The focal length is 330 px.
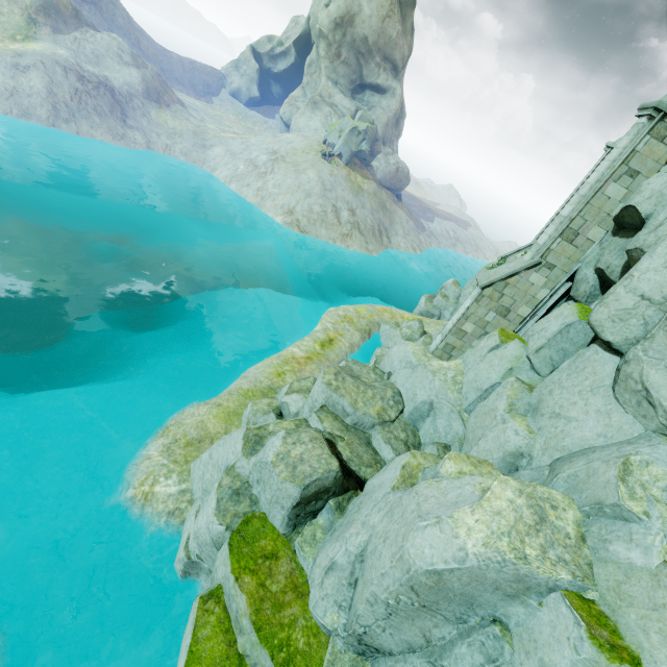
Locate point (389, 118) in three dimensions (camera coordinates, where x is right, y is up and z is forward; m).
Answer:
(7.64, 29.48, 45.69)

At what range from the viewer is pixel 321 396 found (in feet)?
37.6

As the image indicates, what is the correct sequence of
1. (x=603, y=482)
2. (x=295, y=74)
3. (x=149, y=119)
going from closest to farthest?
(x=603, y=482)
(x=149, y=119)
(x=295, y=74)

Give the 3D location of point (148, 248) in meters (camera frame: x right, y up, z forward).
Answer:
(-15.70, 7.21, 28.31)

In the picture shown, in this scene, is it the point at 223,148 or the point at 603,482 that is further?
the point at 223,148

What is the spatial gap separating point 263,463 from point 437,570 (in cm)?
503

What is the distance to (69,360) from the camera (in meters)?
17.0

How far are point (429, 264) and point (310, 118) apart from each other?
25379mm

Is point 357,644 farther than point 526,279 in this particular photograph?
No

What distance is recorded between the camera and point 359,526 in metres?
7.60

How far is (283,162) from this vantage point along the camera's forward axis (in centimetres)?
3700

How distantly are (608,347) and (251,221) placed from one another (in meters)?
32.7

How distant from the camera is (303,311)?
82.0 feet

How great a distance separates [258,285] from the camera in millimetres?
31656

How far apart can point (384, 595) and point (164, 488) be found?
810 centimetres

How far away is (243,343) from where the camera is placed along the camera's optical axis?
19516mm

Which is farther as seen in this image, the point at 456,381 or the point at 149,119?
the point at 149,119

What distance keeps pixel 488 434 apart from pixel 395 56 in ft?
174

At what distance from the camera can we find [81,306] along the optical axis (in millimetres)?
23375

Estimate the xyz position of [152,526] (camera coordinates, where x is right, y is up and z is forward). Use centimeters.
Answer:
(-564, -603, 1041)

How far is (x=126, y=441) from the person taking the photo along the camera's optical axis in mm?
12148

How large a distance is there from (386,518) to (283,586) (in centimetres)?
306

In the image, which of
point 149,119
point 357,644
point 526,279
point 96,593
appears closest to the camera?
point 357,644
